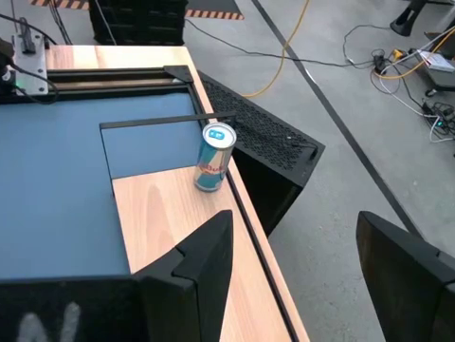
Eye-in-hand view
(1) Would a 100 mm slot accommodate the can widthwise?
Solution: Yes
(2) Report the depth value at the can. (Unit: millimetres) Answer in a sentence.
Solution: From where the picture was taken, the can is about 471 mm away.
